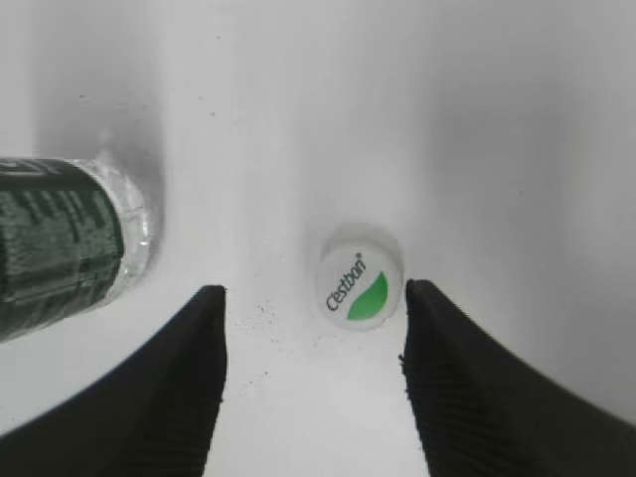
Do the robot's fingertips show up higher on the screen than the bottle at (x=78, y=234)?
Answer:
no
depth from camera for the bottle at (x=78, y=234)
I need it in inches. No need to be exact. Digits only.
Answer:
6
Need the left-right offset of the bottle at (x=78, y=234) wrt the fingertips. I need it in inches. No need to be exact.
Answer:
left by 3
